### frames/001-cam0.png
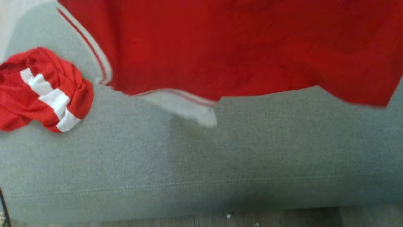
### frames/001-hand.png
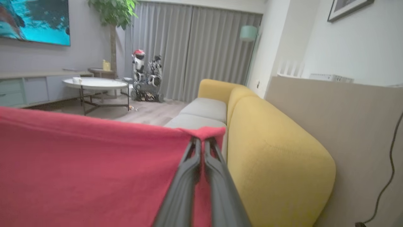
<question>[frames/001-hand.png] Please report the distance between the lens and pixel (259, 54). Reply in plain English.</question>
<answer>I'd say 2.54 meters.</answer>
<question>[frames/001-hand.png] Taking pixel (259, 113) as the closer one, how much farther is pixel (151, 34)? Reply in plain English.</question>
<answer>I'd say 2.69 meters.</answer>
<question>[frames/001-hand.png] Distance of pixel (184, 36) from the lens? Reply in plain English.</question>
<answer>Somewhere near 3.43 meters.</answer>
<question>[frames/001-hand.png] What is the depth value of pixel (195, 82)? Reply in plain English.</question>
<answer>It's about 3.70 meters away.</answer>
